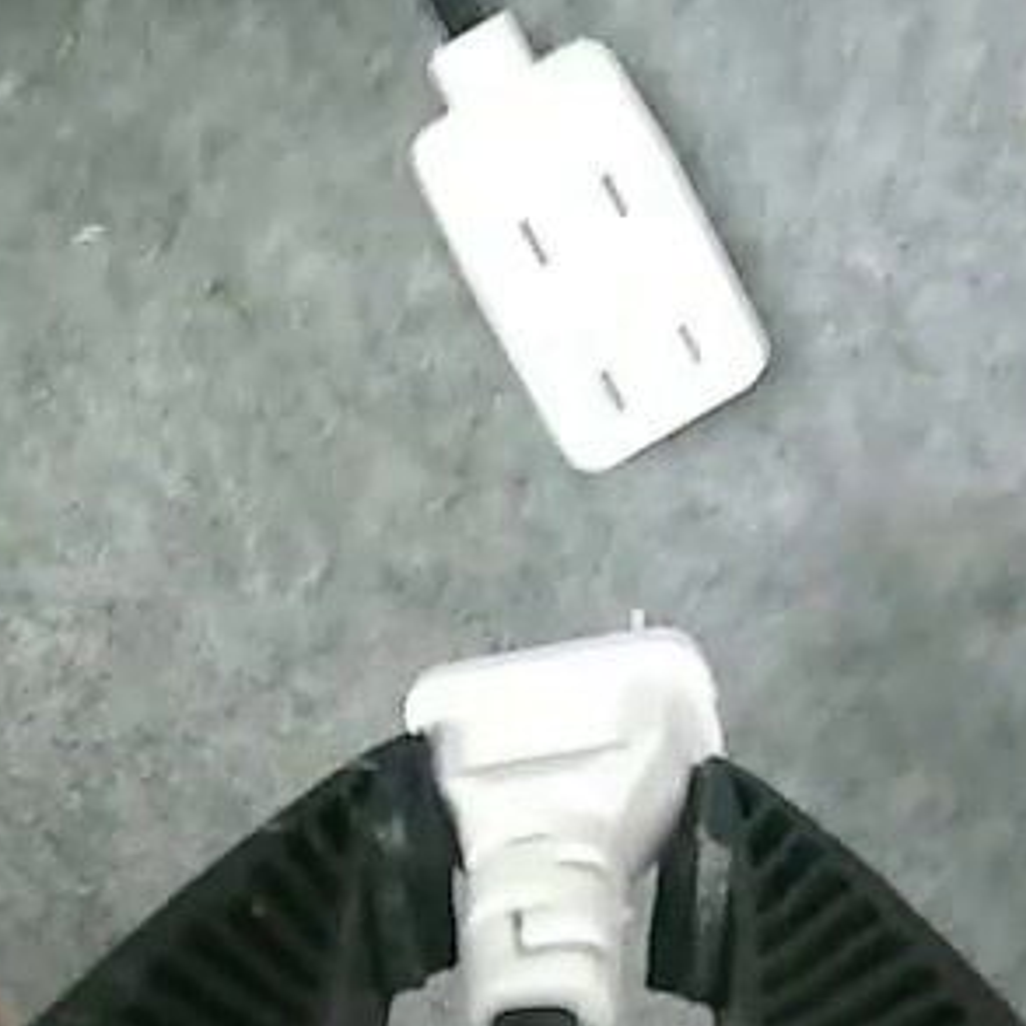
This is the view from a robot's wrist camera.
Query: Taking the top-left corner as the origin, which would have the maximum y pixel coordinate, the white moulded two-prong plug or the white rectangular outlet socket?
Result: The white moulded two-prong plug
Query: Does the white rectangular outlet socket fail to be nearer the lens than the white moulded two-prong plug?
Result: Yes
